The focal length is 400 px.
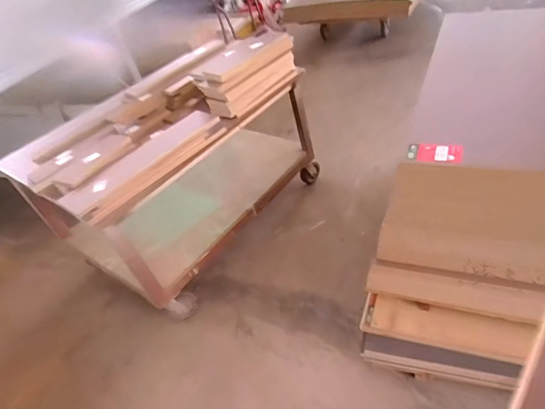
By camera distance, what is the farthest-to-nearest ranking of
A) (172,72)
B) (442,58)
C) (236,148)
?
(236,148) → (172,72) → (442,58)

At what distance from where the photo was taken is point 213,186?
239.6 centimetres

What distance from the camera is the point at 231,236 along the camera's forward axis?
2214 mm

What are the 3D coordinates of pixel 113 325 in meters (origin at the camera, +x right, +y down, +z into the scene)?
(-0.801, 0.615, 2.104)

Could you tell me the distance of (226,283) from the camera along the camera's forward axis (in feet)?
6.99

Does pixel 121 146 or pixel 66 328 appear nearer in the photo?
pixel 121 146

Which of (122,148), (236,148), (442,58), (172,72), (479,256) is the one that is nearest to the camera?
(479,256)

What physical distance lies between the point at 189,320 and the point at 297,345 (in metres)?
0.61

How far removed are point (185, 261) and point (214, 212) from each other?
324 millimetres

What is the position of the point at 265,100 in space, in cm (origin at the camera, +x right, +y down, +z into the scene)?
(-3.1, -51.1, 198.9)

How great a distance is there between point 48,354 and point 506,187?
2.14 m

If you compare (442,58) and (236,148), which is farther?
(236,148)

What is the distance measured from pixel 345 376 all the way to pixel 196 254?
0.91m

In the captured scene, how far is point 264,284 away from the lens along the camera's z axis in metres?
2.19

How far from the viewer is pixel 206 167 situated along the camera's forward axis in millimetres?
2423

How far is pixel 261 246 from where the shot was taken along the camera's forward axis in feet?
7.15

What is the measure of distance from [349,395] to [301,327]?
0.36 meters

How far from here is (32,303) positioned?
7.587ft

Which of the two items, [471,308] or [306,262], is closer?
[471,308]

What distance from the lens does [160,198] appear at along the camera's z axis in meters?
2.01

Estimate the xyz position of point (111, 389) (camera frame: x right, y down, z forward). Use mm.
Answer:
(-697, 810, 1816)

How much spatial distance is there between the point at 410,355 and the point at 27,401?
1.69 meters

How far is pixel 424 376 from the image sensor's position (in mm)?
1522
